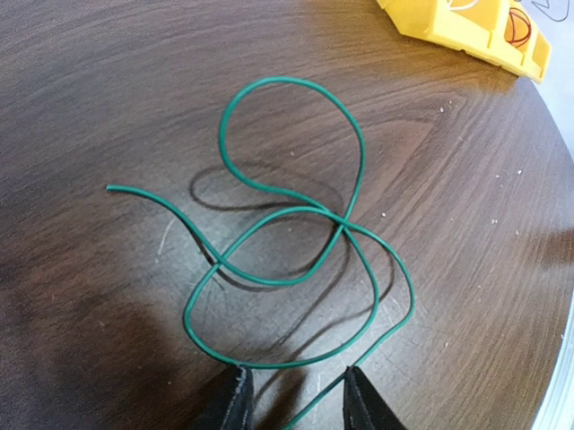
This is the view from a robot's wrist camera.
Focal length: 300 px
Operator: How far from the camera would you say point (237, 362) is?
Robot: 9.7 cm
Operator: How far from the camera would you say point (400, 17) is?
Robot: 19.9 cm
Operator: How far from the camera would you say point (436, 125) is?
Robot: 18.5 cm
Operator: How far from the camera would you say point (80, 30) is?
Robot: 9.9 cm
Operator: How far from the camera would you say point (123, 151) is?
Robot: 9.8 cm
